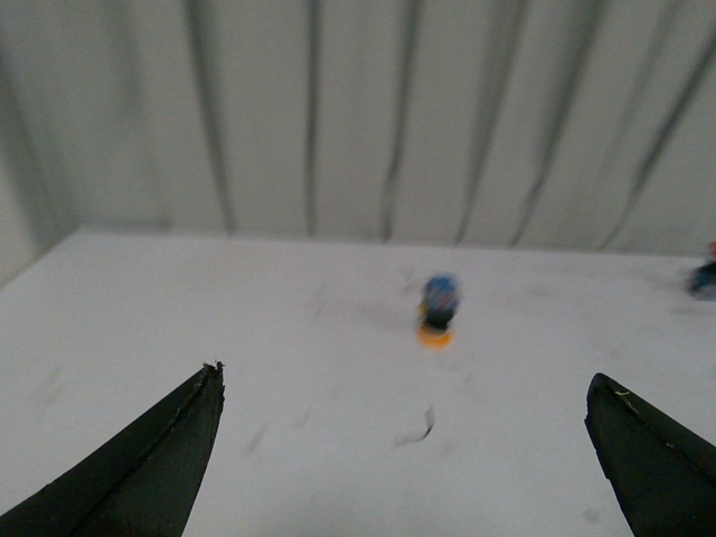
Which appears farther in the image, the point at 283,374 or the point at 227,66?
the point at 227,66

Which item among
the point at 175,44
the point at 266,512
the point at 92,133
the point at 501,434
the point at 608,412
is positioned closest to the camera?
the point at 608,412

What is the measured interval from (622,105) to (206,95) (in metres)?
0.516

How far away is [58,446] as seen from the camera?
36.5 centimetres

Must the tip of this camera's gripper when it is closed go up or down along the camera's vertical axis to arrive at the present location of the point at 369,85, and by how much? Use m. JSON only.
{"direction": "up", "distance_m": 0.252}

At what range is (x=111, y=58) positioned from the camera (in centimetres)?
53.1

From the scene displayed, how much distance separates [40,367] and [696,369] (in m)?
0.690

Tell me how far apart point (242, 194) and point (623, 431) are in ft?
2.000

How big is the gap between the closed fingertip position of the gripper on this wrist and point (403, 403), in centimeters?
33.7

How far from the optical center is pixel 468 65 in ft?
1.709

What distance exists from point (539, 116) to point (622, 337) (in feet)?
0.961

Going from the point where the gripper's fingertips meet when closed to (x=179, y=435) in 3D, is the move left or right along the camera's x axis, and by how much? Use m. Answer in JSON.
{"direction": "left", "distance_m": 0.041}

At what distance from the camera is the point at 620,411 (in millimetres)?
87

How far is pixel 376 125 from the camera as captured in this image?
0.571 m

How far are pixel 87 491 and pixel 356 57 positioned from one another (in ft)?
1.778

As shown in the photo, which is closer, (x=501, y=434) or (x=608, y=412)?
(x=608, y=412)

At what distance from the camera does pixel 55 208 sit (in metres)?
0.647

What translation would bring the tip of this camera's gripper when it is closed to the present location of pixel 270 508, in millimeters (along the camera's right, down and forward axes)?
(-74, 152, 227)

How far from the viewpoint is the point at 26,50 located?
52.3cm

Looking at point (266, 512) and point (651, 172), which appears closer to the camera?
point (266, 512)

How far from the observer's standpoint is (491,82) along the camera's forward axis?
21.38 inches

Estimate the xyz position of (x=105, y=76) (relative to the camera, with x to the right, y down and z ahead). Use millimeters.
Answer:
(-310, -244, 543)

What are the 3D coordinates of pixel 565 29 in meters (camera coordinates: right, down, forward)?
(0.242, -0.287, 0.517)

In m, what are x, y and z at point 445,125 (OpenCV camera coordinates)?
(0.111, -0.189, 0.565)

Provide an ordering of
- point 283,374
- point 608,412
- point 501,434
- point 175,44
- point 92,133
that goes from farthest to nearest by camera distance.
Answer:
1. point 92,133
2. point 175,44
3. point 283,374
4. point 501,434
5. point 608,412

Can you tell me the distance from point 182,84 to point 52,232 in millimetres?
307

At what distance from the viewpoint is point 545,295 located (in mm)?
591
